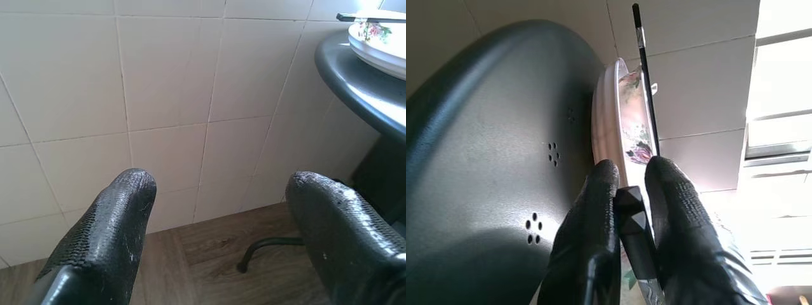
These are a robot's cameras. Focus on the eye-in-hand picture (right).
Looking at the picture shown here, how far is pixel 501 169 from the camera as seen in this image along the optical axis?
131 millimetres

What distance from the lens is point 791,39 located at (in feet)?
1.715

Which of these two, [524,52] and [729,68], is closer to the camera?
[524,52]

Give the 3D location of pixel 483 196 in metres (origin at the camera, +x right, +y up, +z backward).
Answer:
(-0.057, -0.022, -0.117)

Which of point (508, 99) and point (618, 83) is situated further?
point (618, 83)

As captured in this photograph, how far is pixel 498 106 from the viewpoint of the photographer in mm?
137

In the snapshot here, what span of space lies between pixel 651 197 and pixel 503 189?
0.275ft

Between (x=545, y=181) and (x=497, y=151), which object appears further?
(x=545, y=181)

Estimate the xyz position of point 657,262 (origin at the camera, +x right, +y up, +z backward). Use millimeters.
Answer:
(14, -32, -72)

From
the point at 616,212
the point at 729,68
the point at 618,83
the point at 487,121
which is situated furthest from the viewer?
the point at 729,68

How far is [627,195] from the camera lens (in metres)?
0.079

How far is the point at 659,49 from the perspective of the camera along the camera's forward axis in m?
0.463

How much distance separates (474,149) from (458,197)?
0.023m

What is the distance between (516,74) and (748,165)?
33.71 inches

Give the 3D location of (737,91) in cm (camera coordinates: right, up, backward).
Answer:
(25.9, 11.6, -51.1)

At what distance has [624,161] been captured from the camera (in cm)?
21.4

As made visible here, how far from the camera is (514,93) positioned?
5.99 inches

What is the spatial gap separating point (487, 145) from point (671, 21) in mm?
407

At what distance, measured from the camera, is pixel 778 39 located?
1.696ft

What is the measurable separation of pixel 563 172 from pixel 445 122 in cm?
10.7

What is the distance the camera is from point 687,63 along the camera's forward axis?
0.477 m

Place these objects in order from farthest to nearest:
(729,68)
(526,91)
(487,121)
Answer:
(729,68) → (526,91) → (487,121)

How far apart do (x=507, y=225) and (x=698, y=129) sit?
0.523 m
